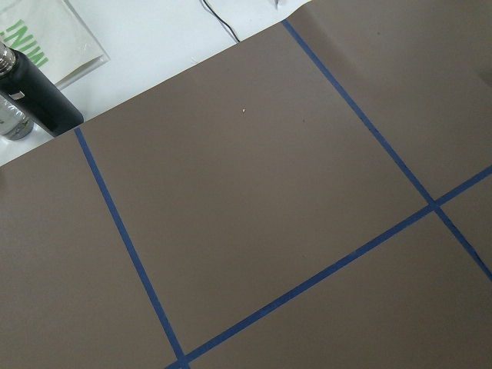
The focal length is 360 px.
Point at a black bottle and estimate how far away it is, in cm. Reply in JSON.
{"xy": [24, 84], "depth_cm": 54.3}
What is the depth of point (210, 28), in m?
0.767
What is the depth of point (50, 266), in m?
0.513
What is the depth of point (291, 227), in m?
0.506
